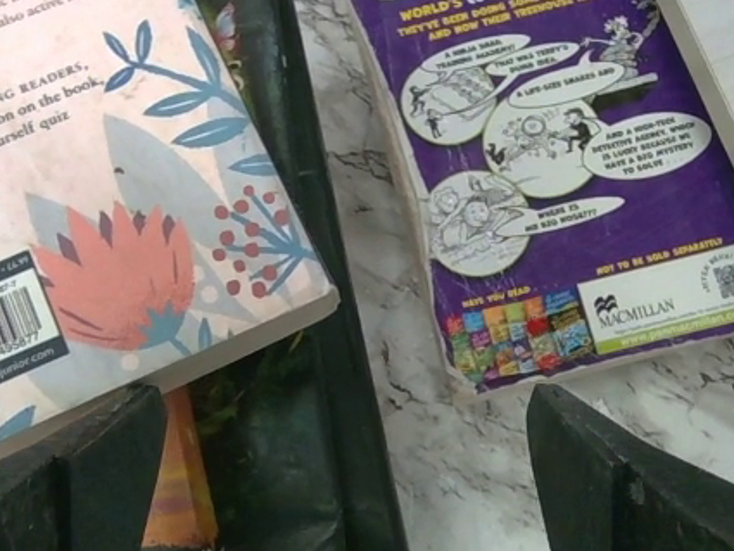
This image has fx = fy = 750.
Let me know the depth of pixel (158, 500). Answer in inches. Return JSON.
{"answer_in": 6.2}
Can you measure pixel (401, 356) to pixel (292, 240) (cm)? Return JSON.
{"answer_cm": 18.1}
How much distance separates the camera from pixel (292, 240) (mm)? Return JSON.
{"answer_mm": 139}
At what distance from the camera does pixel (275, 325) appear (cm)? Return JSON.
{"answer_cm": 13.9}
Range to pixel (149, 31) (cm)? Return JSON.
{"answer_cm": 15.0}
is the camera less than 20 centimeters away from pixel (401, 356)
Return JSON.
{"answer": false}
